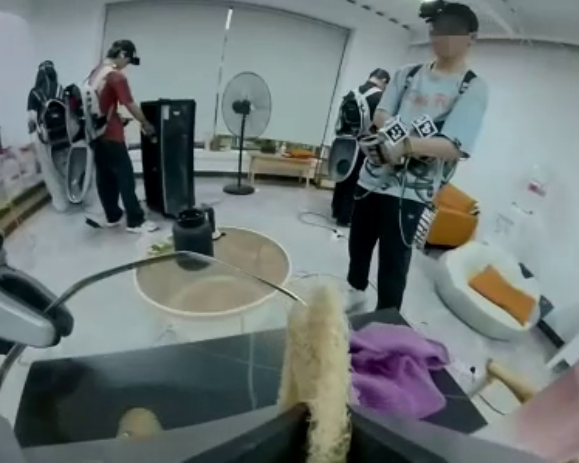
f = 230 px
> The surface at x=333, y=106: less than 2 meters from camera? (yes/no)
no
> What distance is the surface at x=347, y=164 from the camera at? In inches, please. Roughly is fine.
Close to 90 inches.
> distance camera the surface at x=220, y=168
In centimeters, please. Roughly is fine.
The camera is 385 centimeters from the surface at x=220, y=168.
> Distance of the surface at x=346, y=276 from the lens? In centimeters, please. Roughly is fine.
The depth is 172 centimeters.
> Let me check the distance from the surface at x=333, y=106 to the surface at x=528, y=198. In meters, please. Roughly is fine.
It's about 3.19 meters.
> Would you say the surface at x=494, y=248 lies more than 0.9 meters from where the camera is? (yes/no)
yes
